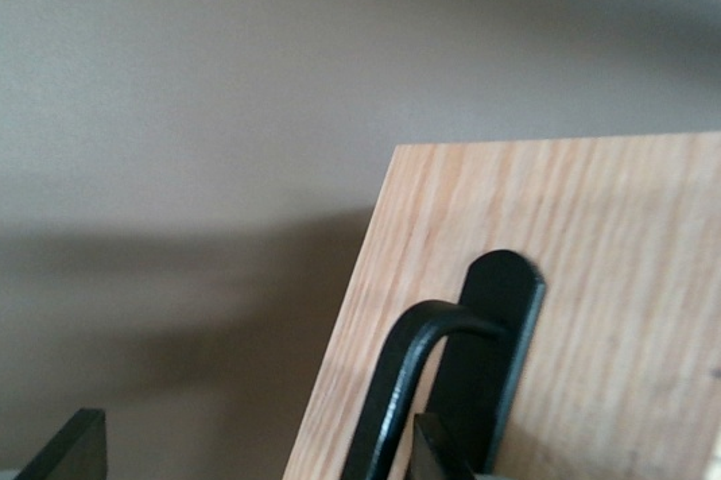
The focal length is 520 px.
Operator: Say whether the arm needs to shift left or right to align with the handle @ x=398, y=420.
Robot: Right.
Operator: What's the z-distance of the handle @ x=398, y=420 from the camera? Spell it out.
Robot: One hundred forty millimetres.
